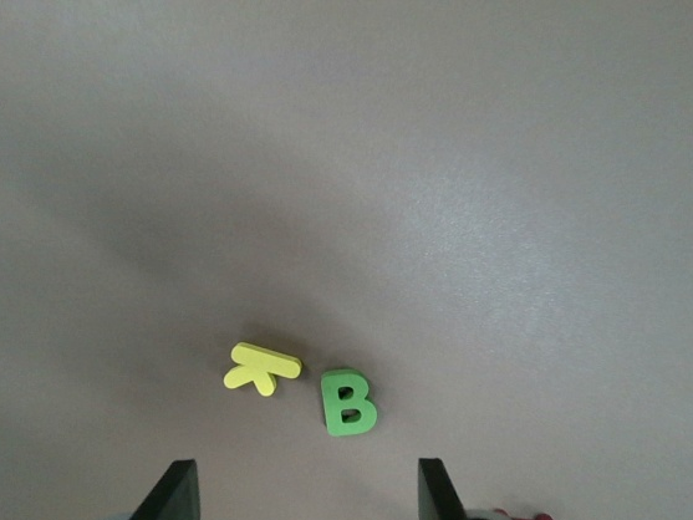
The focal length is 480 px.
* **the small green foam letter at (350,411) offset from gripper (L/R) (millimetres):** right 17
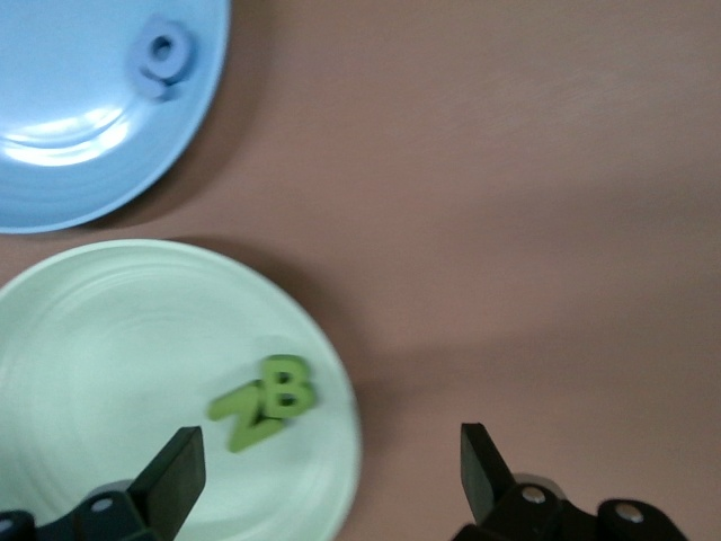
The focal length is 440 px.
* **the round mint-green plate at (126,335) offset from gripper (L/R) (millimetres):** left 110
